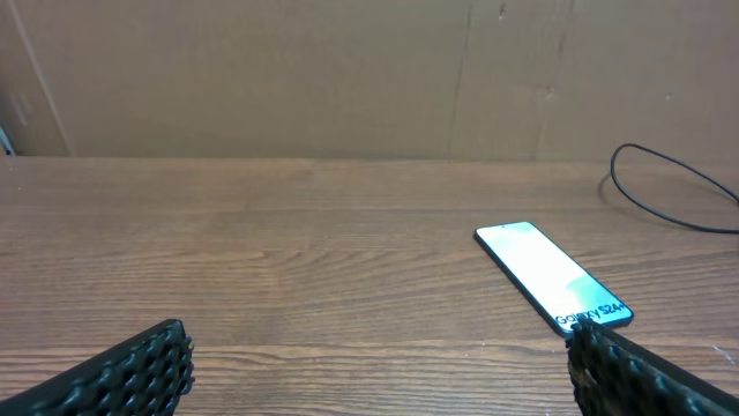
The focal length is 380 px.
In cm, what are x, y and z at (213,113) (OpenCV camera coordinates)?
(-24.9, -15.0, 59.2)

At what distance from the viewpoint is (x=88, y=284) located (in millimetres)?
347

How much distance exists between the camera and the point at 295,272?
0.371 meters

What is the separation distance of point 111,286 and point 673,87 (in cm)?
80.0

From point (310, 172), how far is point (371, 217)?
15.5 centimetres

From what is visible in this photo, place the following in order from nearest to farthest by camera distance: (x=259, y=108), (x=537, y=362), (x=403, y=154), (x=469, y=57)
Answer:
(x=537, y=362), (x=469, y=57), (x=259, y=108), (x=403, y=154)

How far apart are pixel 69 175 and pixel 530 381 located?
0.647m

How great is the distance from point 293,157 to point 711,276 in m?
0.554

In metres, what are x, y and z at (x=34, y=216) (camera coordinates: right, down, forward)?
(-0.404, 0.010, 0.445)

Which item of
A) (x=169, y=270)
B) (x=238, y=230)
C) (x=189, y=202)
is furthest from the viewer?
(x=189, y=202)

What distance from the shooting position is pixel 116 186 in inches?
20.38

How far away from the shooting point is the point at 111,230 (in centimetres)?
42.5

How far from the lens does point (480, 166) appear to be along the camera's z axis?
608 millimetres

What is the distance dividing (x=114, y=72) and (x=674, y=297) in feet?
2.515

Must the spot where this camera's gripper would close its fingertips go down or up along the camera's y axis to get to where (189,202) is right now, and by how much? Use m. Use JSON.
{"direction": "up", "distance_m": 0.041}

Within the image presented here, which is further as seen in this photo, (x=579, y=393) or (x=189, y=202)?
(x=189, y=202)

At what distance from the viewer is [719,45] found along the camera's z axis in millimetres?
555

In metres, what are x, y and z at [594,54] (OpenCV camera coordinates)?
(0.334, -0.229, 0.555)

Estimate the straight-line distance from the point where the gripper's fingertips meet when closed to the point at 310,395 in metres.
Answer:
0.194

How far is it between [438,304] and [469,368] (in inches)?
2.65

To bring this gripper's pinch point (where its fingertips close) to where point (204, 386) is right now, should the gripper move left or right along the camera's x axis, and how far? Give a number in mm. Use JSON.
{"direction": "left", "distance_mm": 116}

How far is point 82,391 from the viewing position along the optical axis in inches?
2.45

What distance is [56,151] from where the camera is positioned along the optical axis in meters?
0.633

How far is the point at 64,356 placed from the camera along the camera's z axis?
0.918ft

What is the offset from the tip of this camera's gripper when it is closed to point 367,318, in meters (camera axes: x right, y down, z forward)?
(-0.001, 0.060, 0.227)

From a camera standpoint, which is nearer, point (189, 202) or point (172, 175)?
point (189, 202)

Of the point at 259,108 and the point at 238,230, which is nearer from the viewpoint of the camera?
the point at 238,230
